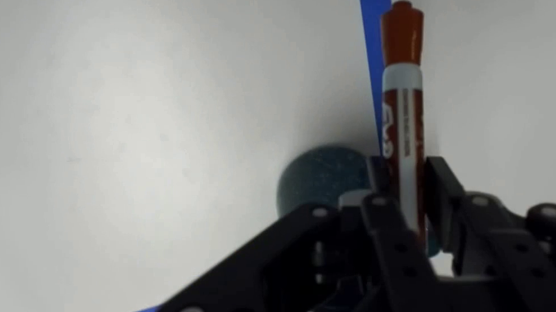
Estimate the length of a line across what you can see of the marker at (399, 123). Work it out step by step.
Physical size ≈ 1.7 cm
Edges: (383, 123), (422, 123)
Size in pixels = 422 - 383 = 39 px
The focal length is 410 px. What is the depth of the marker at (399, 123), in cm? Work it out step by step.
Depth = focal length × physical size / size in pixels = 410 × 1.7 / 39 = 17.9 cm
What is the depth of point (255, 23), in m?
0.292
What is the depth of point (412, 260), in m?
0.093
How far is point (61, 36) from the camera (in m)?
0.268
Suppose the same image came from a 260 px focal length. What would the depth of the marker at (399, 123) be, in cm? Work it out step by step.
Depth = focal length × physical size / size in pixels = 260 × 1.7 / 39 = 11.3 cm
